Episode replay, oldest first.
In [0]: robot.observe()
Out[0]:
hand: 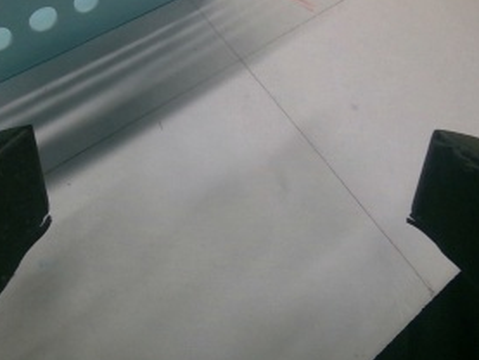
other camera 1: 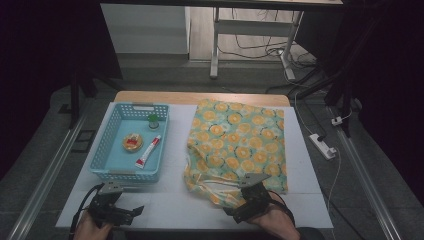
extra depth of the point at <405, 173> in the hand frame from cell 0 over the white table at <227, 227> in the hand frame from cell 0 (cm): 2.1
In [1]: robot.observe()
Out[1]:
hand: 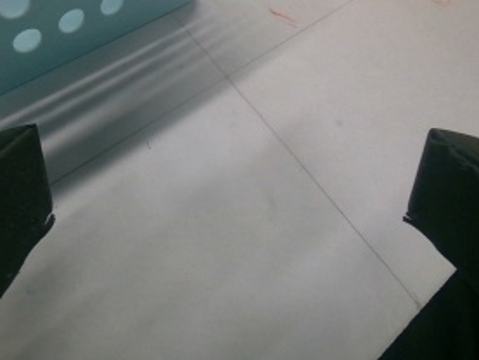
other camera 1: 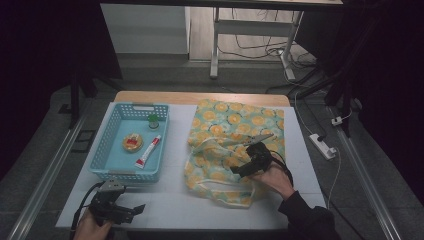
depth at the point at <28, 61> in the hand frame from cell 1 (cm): 11.4
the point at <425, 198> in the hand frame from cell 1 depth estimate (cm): 8.6
